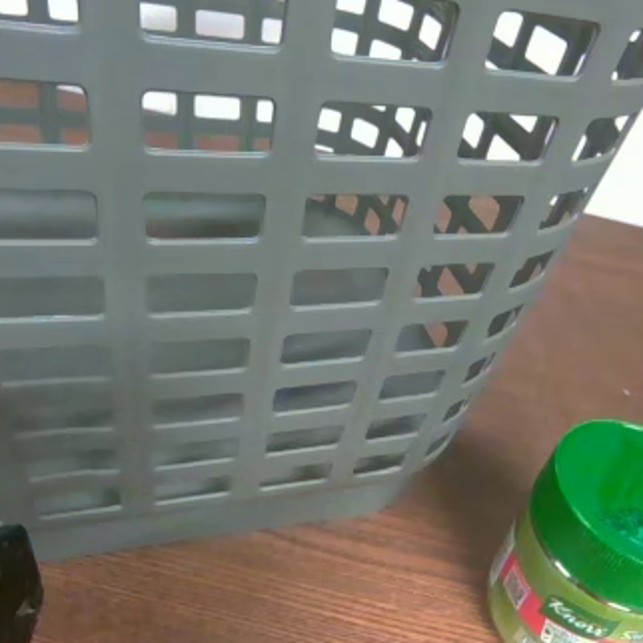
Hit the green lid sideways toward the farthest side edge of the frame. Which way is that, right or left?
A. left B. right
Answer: A
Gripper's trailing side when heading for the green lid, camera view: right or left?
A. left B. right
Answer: A
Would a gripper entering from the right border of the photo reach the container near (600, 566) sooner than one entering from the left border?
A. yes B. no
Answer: A
